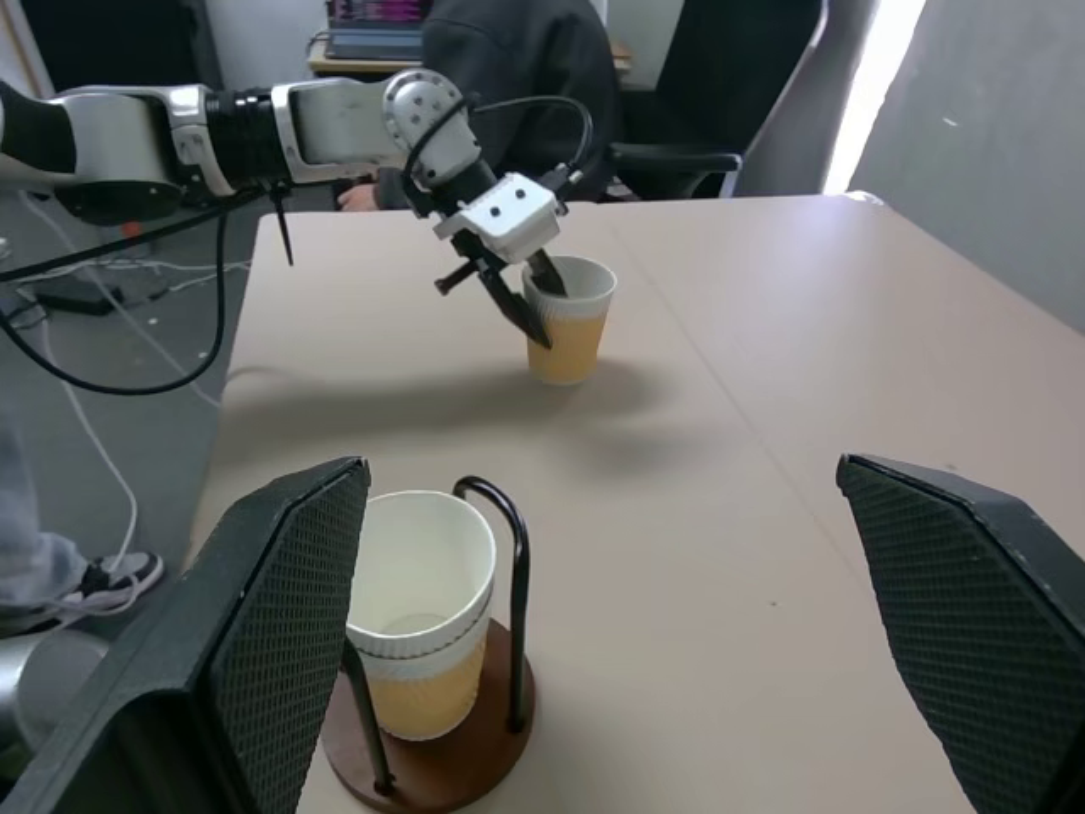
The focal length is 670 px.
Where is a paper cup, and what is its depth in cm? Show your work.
Pixel: (575, 328)
Edges: (569, 256), (569, 384)
Apparent span = 384 - 256 = 128 px
True span: about 9.9 cm
Depth = focal length * true span / apparent span = 670 * 9.9 / 128 = 51.8 cm
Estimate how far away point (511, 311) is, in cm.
48.0
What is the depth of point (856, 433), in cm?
50.9
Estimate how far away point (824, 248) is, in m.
0.761
